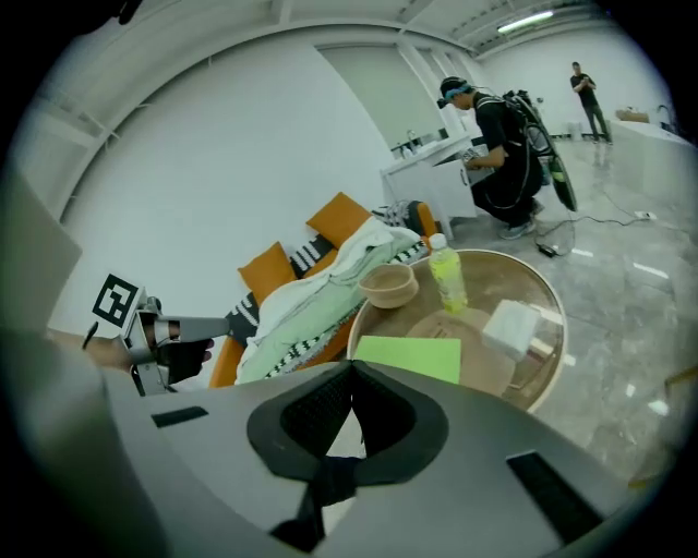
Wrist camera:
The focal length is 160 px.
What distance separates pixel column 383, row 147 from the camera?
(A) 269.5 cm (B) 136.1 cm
B
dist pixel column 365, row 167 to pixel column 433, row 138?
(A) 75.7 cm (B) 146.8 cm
B
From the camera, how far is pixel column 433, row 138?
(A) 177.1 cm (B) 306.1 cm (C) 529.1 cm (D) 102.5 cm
A
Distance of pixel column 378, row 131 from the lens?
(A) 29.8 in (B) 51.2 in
B
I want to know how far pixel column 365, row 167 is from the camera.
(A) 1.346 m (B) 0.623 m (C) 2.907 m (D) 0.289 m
A
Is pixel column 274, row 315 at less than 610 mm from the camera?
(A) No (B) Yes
A
